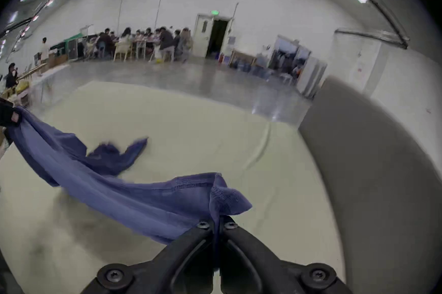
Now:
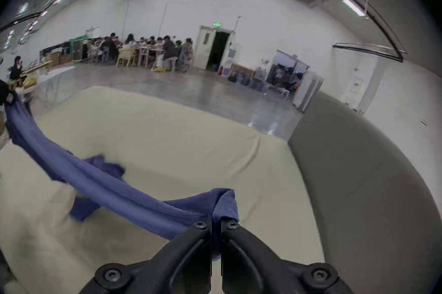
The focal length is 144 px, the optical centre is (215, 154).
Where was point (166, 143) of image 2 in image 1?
[170, 136]
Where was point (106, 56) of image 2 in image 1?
[103, 52]
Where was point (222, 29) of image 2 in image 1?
[220, 17]
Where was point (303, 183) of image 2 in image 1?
[317, 173]
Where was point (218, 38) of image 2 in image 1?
[216, 26]
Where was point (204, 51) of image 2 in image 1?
[203, 39]
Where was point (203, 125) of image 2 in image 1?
[209, 114]
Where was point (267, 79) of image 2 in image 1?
[269, 66]
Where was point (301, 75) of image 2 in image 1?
[303, 60]
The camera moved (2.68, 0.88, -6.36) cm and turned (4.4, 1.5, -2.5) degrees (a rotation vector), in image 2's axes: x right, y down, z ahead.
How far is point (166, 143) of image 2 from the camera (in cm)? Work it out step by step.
In image 1: (170, 136)
Lens distortion: small
Without the rotation = (170, 136) rotated by (-4.4, -1.5, 2.5) degrees = (167, 145)
Disparity in y = 145 - 143 = 2 px, too small to triangulate
Estimated depth ≈ 67.7 cm
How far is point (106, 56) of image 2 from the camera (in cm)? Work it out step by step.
In image 1: (103, 52)
Lens distortion: too large to triangulate
Estimated depth ≈ 347.6 cm
